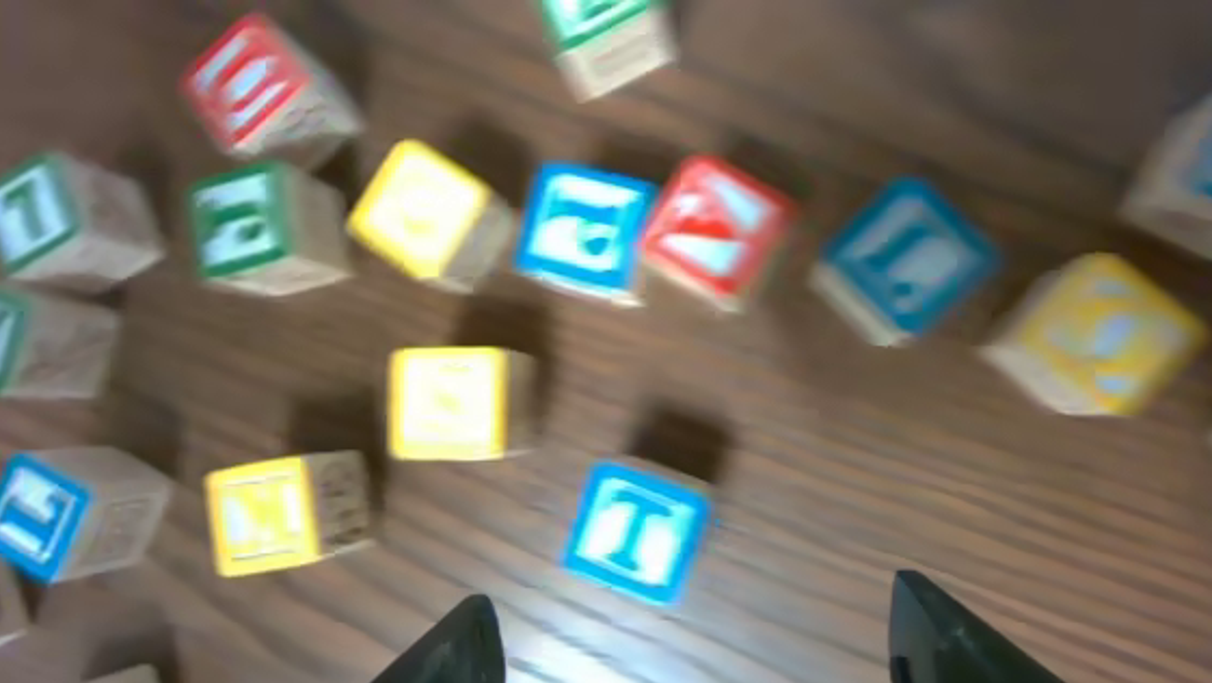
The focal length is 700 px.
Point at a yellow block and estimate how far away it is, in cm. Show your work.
Pixel: (424, 202)
Edge pixels: (385, 259), (449, 163)
Size in the image = sqrt((449 - 385)^2 + (259 - 163)^2) = 115 px
Actual size ≈ 3.2 cm
Depth = focal length * actual size / size in the image = 700 * 3.2 / 115 = 19.5 cm
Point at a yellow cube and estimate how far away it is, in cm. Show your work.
Pixel: (456, 387)
Edge pixels: (461, 349), (461, 459)
Size in the image = 459 - 349 = 110 px
Actual size ≈ 3.0 cm
Depth = focal length * actual size / size in the image = 700 * 3.0 / 110 = 19.1 cm
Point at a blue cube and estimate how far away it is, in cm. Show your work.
Pixel: (644, 506)
Edge pixels: (580, 507), (697, 551)
Size in the image = sqrt((697 - 580)^2 + (551 - 507)^2) = 125 px
Actual size ≈ 3.3 cm
Depth = focal length * actual size / size in the image = 700 * 3.3 / 125 = 18.5 cm
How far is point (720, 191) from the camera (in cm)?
18.3
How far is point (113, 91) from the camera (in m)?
0.243
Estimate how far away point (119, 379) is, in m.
0.239
